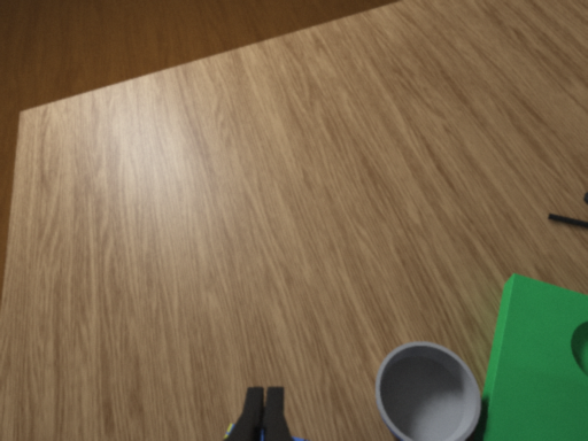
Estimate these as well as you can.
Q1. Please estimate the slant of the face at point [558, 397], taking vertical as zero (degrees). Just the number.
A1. 90

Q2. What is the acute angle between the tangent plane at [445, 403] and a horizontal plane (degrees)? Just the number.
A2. 0

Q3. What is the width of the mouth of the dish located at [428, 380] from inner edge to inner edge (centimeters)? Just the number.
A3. 7.1

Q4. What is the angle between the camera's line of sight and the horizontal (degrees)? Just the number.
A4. 58

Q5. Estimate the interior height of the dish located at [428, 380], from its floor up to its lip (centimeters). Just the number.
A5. 2.9

